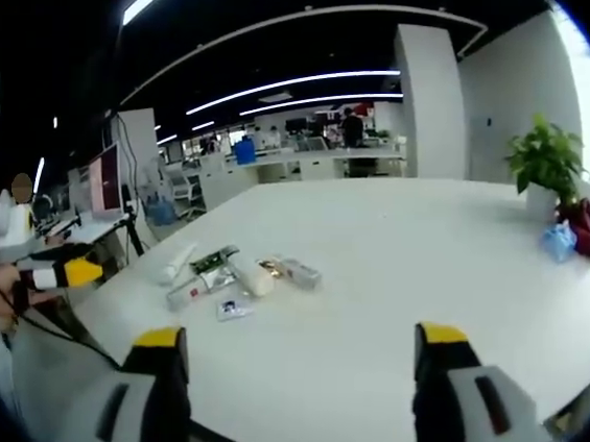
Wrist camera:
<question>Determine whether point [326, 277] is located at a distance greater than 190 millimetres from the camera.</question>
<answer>yes</answer>
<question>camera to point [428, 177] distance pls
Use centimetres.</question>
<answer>roughly 233.3 centimetres</answer>
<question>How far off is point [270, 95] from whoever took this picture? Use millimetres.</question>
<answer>roughly 5053 millimetres</answer>
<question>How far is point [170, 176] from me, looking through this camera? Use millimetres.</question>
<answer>roughly 3284 millimetres</answer>
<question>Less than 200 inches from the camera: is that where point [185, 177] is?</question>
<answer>yes</answer>
